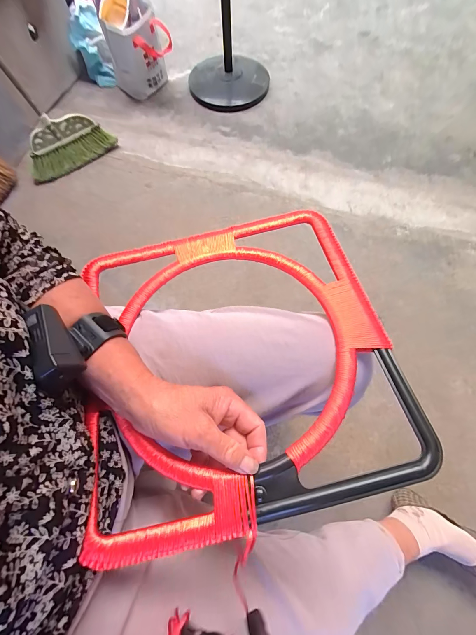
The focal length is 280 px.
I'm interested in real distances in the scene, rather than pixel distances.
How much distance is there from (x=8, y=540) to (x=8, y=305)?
0.17m

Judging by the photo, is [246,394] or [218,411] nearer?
[218,411]

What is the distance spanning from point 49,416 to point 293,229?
949mm

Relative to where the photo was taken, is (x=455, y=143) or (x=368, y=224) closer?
(x=368, y=224)

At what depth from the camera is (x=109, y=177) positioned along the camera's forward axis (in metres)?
1.15

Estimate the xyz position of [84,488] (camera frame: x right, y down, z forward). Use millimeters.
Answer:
(-132, 147, 239)

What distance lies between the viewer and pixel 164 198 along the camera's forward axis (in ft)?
3.55

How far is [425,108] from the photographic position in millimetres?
1240

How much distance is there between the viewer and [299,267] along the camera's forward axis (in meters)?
0.34

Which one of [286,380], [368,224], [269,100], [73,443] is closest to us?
[73,443]

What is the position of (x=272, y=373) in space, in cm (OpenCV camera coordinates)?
(3.6, 5.9, 29.2)

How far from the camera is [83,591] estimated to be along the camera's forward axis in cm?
23.8

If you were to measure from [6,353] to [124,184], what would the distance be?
114.1 centimetres

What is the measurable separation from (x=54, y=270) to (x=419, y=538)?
2.574ft

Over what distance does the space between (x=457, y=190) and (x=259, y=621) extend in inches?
56.90

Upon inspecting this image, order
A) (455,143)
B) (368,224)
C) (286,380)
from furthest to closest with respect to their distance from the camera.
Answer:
(455,143) > (368,224) > (286,380)

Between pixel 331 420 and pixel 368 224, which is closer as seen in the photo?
pixel 331 420

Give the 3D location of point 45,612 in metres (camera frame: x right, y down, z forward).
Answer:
(-0.146, 0.223, 0.211)

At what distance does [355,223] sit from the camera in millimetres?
1047

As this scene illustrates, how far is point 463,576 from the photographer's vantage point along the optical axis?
639 mm

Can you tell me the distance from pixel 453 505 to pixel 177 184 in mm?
1379

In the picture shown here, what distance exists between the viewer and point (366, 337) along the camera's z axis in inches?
11.39

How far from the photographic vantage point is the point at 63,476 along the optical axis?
0.22 m
